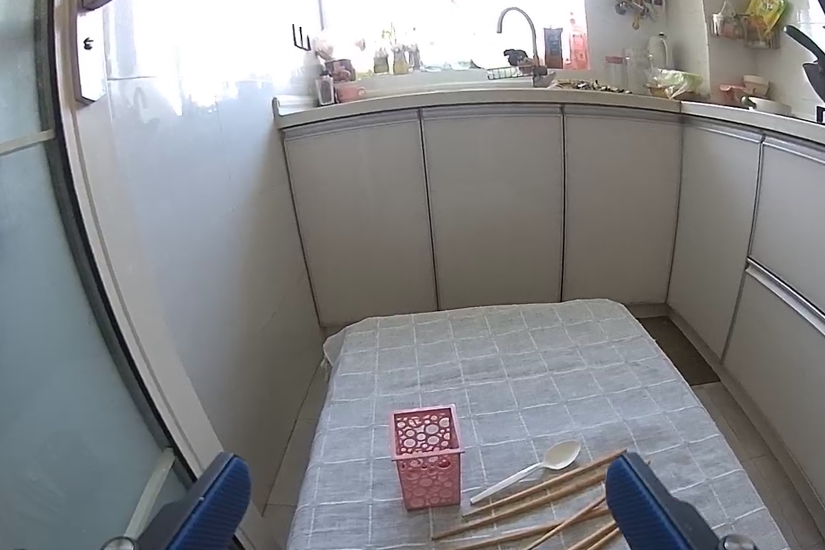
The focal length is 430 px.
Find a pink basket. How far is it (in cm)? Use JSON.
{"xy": [420, 477], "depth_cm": 41.8}
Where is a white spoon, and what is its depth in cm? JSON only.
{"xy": [562, 455], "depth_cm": 51.3}
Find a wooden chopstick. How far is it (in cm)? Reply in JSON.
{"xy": [581, 514], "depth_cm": 43.5}
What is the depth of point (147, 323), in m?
0.379
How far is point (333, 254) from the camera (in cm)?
121.4
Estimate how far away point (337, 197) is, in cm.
112.5
